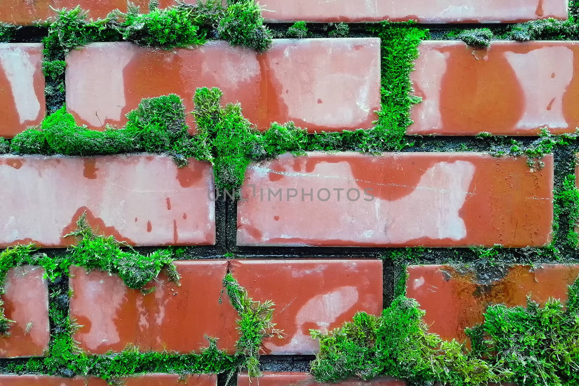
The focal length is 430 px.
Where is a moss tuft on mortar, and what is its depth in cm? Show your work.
Position in the image: (250, 324)
Opposite edges: (230, 272), (261, 374)
Span in pixels = √((261 - 230)² + (374 - 272)²) = 107 px
Actual span ≈ 8.1 cm
Distance from the camera = focal length · actual span / span in pixels = 430 · 8.1 / 107 = 32.6 cm
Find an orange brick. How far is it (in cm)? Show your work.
Position in the image: (240, 77)
Opposite edges: (66, 77), (379, 82)
Span in pixels = √((379 - 66)² + (82 - 77)²) = 313 px
Actual span ≈ 24.0 cm
Distance from the camera = focal length · actual span / span in pixels = 430 · 24.0 / 313 = 33.0 cm
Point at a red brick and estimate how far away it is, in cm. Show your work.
Position in the image: (397, 203)
Opposite edges: (240, 201), (550, 199)
Span in pixels = √((550 - 240)² + (201 - 199)²) = 310 px
Actual span ≈ 23.9 cm
Distance from the camera = focal length · actual span / span in pixels = 430 · 23.9 / 310 = 33.2 cm
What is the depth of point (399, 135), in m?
0.327
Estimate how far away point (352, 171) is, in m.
0.326
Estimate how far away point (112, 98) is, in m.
0.324
